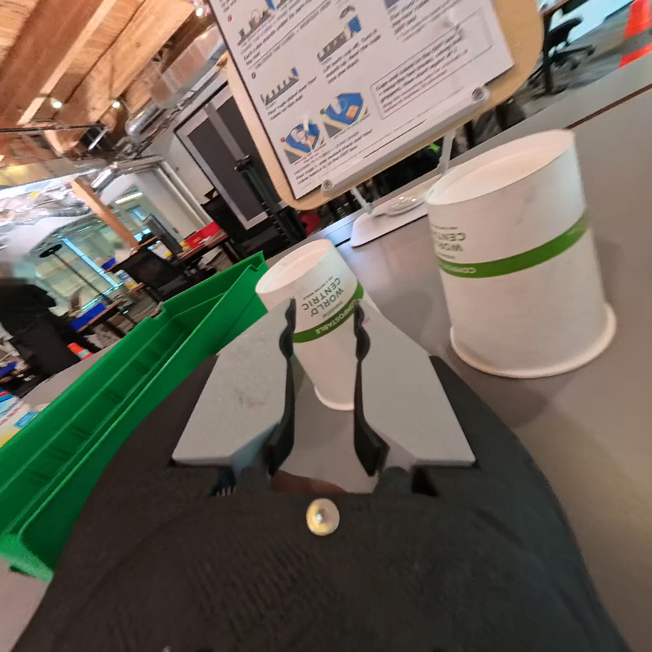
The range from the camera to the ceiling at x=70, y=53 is 318 centimeters.
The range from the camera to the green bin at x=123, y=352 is 35 centimeters.
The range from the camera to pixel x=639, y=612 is 9 centimeters.
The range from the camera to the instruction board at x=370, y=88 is 34 centimeters.
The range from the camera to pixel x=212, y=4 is 36 centimeters.
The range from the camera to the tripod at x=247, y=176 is 76 centimeters.
